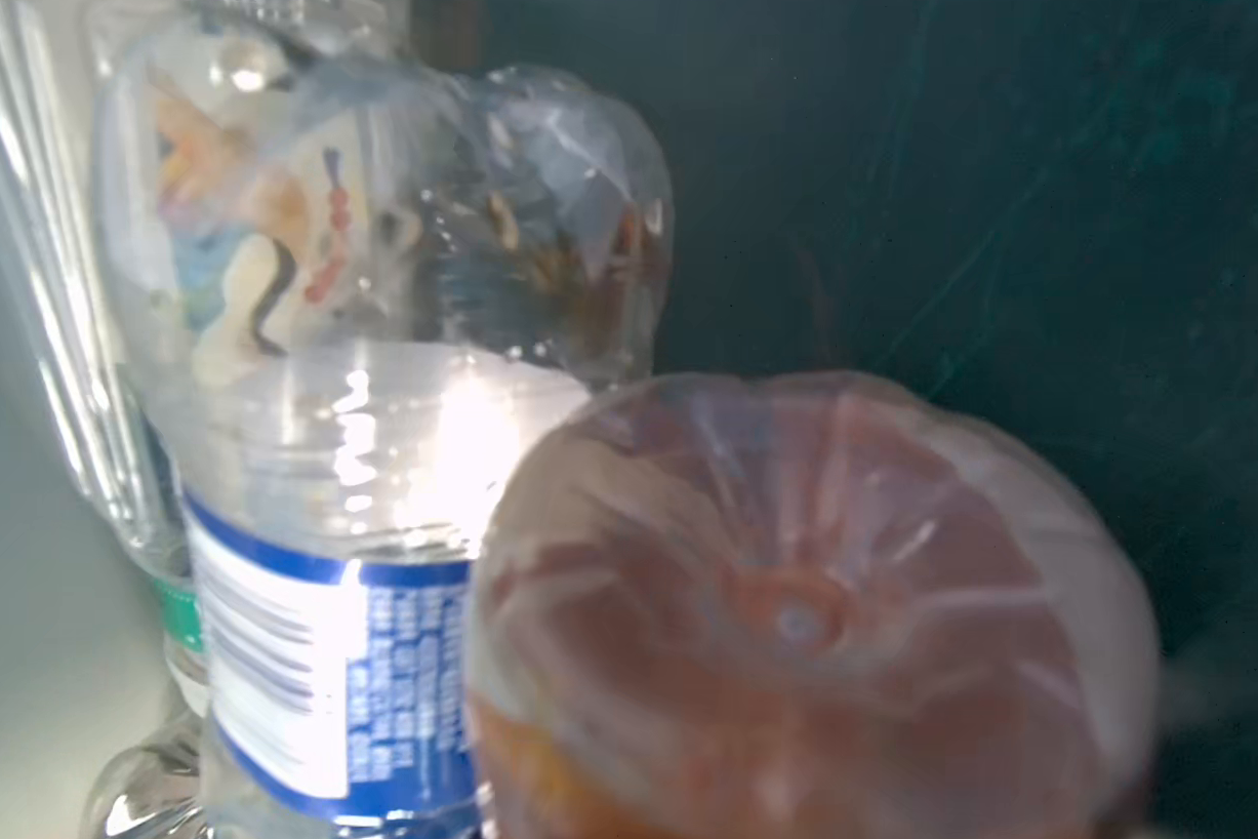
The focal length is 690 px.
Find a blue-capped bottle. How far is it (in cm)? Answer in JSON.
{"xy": [383, 239], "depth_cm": 7.2}
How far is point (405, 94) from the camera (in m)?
0.073
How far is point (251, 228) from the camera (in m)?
0.071
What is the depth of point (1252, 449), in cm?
7.4
